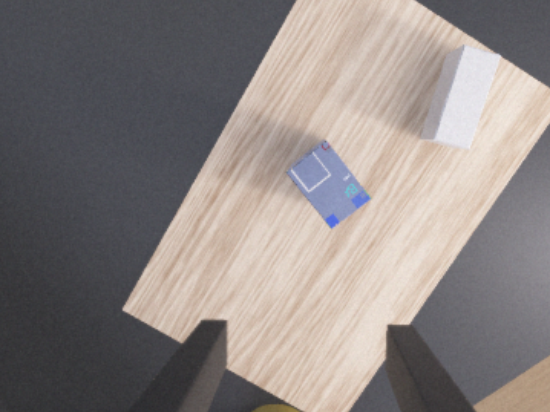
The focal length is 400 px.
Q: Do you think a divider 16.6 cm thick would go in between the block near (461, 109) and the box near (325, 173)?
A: Nope.
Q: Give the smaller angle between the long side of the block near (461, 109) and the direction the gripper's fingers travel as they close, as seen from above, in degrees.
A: 76°.
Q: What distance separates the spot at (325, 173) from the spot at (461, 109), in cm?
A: 14.5 cm.
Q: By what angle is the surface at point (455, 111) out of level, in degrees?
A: 0°.
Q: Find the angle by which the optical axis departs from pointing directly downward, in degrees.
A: 12°.
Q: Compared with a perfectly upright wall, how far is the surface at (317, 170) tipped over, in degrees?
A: 90°.
